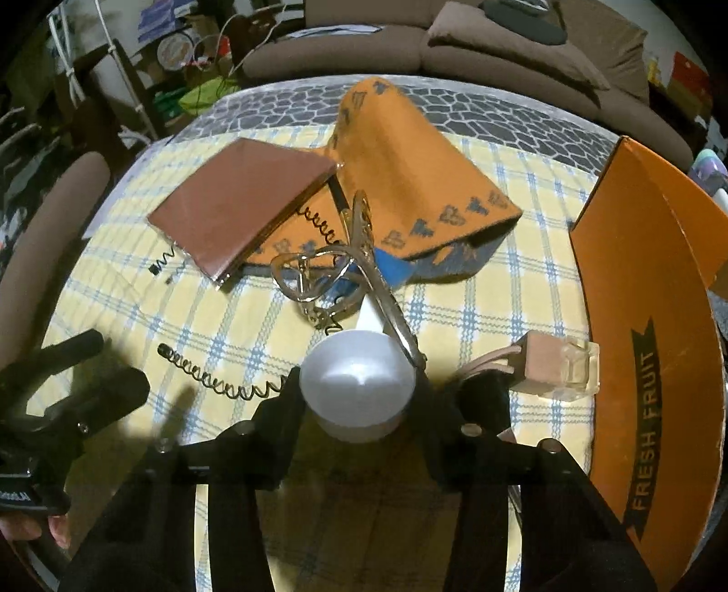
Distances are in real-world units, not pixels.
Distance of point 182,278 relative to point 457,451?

Roughly 19.2 centimetres.

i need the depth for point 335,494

Roughly 10.4 centimetres.

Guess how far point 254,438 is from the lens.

Roughly 7.3 centimetres.

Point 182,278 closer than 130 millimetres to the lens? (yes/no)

No.

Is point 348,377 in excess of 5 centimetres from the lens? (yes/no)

Yes.

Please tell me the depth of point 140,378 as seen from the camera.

Roughly 8.8 centimetres.

